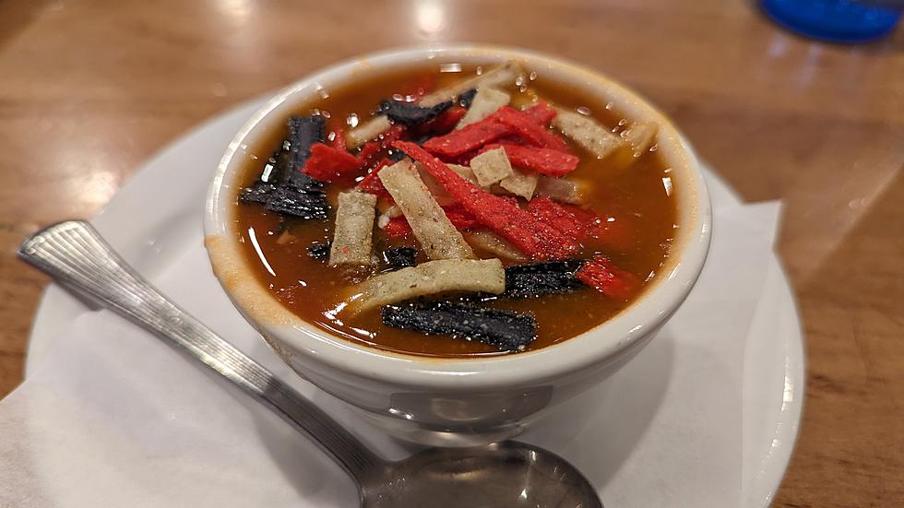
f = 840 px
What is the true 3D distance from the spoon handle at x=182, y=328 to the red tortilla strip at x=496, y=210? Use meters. ~0.082 m
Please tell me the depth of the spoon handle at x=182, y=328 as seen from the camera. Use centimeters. ~19.9 cm
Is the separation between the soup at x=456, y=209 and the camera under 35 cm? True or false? True
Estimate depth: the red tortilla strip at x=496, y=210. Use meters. ~0.175 m
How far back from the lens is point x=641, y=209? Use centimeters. ~18.3 cm
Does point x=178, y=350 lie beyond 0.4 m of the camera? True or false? False
